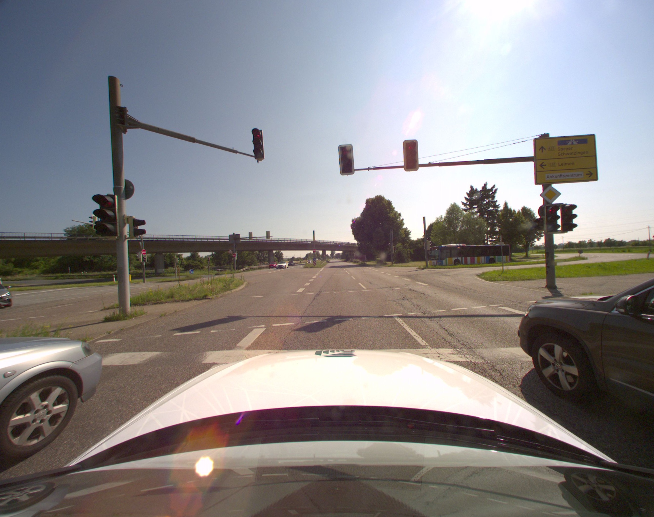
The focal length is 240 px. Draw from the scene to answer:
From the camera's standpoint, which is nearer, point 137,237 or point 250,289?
point 137,237

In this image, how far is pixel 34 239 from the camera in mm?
35126

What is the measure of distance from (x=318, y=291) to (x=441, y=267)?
2276 centimetres

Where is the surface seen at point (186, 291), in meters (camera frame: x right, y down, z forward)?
(-6.22, 1.46, 10.46)

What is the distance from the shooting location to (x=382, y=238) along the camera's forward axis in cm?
4974

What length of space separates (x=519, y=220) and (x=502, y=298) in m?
52.3

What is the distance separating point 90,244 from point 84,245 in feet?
3.49

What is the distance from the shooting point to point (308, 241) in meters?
80.0

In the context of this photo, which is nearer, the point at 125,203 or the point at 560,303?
the point at 560,303

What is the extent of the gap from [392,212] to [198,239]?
42156mm

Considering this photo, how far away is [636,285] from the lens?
2.06 metres

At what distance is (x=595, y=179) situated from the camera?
10.6m

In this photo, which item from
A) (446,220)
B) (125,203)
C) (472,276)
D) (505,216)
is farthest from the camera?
(505,216)

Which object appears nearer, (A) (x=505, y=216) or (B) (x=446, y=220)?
(B) (x=446, y=220)

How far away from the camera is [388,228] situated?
164 ft

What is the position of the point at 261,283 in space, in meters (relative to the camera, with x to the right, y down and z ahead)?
(-4.78, 1.74, 16.62)

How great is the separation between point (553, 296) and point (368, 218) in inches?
1915

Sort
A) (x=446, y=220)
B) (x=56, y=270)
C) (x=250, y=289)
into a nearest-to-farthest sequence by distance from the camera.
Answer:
1. (x=250, y=289)
2. (x=446, y=220)
3. (x=56, y=270)

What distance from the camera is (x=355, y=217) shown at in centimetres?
5341

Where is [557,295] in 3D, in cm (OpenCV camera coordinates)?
(276, 47, 299)

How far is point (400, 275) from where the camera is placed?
19.9m

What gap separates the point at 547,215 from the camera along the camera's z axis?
10560 mm

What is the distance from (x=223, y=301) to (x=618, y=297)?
979 cm
